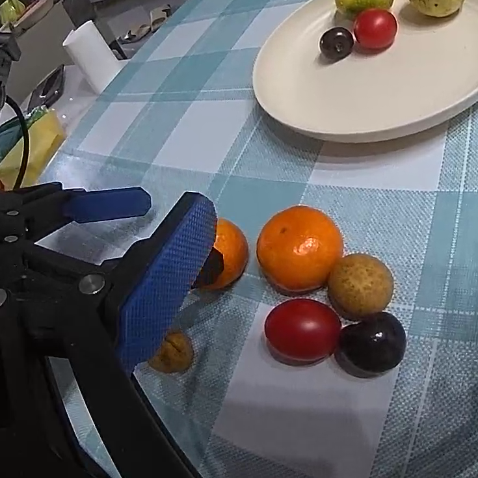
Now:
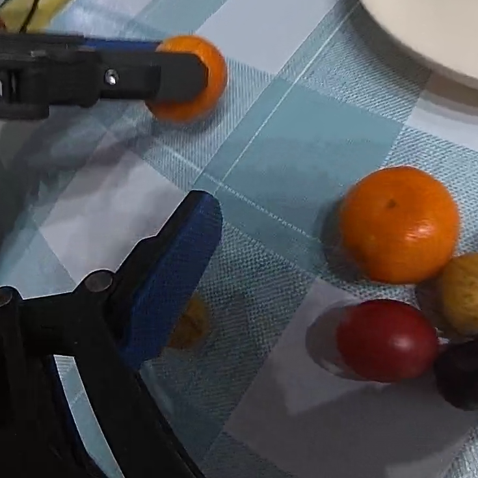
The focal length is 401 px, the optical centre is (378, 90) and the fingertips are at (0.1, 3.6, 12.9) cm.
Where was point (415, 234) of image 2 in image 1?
[304, 246]
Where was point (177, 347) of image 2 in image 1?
[170, 370]
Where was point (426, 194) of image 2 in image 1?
[308, 219]
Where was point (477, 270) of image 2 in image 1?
[351, 262]
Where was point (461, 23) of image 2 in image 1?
[341, 97]
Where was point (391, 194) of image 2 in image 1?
[283, 223]
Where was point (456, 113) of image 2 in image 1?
[344, 165]
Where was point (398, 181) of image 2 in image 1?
[288, 216]
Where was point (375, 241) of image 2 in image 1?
[277, 257]
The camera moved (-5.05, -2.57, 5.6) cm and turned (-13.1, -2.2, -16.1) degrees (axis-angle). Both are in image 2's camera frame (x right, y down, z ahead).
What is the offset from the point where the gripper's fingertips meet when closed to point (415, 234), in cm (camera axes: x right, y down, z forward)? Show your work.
Match in image 1: (304, 246)
Lens distortion: too large to triangulate
Estimated depth ≈ 11.6 cm
Right of the camera ≈ 1.1 cm
Down from the camera ≈ 4.4 cm
From the fingertips = (right, down, depth) - fingertips = (1.1, 4.4, 11.6) - (0.1, 3.6, 12.9) = (1.0, 0.8, -1.3) cm
Between the fingers? yes
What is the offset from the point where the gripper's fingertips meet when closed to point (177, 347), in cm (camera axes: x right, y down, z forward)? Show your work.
Match in image 1: (170, 370)
Lens distortion: large, but it has little effect on this depth
Corrected for the turn = (170, 370) rotated by (13.1, 2.2, 16.1) degrees = (160, 192)
Disparity in y = 192 - 347 = -155 px
Pixels from centre = 192 - 90 = 102 px
Depth = (focal length × move down - pixels from centre × move ahead) / disparity = (401 × (-2.57) - 102 × 5.6) / (-155) = (-1030.57 - 571.2) / (-155) = -1601.77 / (-155) = 10.3 cm
Right of the camera ≈ -6.9 cm
Down from the camera ≈ 8.8 cm
From the fingertips = (right, down, depth) - fingertips = (-6.9, 8.8, 10.3) - (0.1, 3.6, 12.9) = (-7.0, 5.2, -2.6) cm
Between the fingers? no
